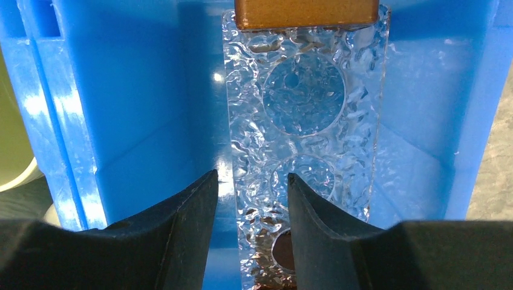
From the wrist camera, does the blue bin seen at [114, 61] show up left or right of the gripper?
left
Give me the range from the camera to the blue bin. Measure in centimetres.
10.6
